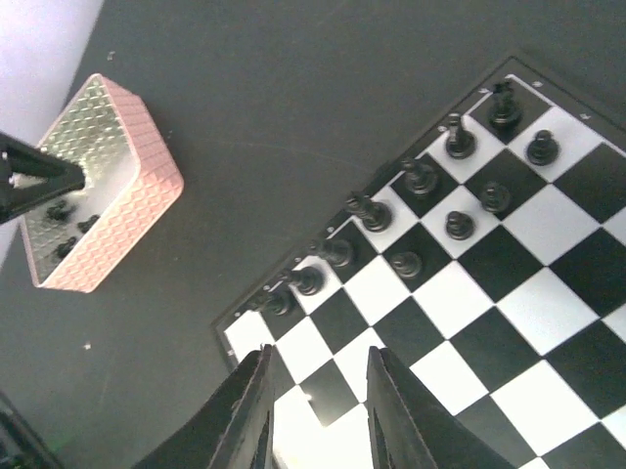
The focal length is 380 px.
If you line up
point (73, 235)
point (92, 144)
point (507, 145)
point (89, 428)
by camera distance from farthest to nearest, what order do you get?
1. point (92, 144)
2. point (73, 235)
3. point (89, 428)
4. point (507, 145)

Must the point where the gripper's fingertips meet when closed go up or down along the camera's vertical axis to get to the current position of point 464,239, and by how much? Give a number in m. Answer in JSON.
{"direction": "up", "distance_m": 0.031}

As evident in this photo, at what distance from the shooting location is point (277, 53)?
0.344 metres

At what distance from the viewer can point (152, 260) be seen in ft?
1.205

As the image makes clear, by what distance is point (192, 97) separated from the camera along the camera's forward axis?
39.2cm

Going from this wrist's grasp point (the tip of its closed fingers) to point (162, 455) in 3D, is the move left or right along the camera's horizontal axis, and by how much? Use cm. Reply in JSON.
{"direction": "left", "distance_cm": 2.3}

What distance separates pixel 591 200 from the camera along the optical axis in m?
0.188

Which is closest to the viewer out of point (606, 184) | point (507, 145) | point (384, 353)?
point (384, 353)

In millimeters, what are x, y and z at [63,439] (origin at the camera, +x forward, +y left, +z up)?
(374, 243, -201)

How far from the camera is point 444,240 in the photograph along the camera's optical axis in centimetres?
22.0

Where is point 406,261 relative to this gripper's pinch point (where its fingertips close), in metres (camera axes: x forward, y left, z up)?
(0.118, -0.052, 0.019)

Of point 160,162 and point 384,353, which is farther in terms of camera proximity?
point 160,162

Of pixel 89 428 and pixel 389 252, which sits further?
pixel 89 428

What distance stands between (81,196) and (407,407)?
0.493 meters

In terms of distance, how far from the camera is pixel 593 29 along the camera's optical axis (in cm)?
21.9

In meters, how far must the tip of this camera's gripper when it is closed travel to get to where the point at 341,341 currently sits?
0.147

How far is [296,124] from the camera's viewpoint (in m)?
0.314

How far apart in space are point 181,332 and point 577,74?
335 mm

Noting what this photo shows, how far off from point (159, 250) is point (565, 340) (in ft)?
1.064

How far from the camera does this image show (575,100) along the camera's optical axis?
20.2 centimetres

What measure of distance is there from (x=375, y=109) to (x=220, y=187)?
0.150m

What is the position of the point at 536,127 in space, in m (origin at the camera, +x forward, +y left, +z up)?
(0.208, -0.125, 0.060)

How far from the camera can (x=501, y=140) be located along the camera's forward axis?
21.6 centimetres

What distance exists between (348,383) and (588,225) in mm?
154

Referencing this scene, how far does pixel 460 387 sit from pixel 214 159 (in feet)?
0.895

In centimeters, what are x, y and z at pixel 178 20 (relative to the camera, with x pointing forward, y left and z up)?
(43.9, 15.1, 25.0)

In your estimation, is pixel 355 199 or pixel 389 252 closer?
pixel 355 199
